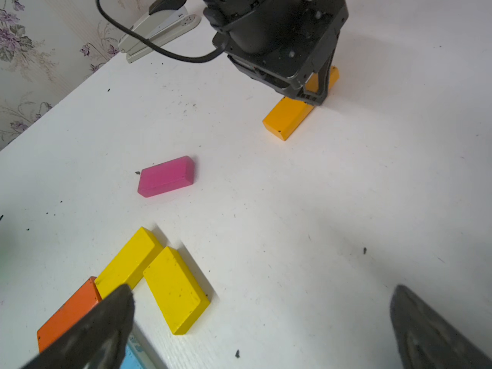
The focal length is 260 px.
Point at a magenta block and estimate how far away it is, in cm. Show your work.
Position in the image: (166, 177)
Opposite edges: (139, 184), (194, 168)
Size in the image = √((194 - 139)² + (184 - 168)²) = 57 px
Real size ≈ 6.5 cm
Distance from the camera = focal length · real size / size in the image = 260 · 6.5 / 57 = 29.6 cm
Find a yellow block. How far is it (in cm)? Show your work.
Position in the image: (179, 294)
Opposite edges: (154, 260), (194, 322)
Size in the image = √((194 - 154)² + (322 - 260)²) = 74 px
Real size ≈ 6.1 cm
Distance from the camera = focal length · real size / size in the image = 260 · 6.1 / 74 = 21.4 cm
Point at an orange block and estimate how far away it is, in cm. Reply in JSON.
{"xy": [84, 298], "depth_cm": 23.2}
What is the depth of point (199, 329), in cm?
20.0
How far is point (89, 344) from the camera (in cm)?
7.3
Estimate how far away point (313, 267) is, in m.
0.195
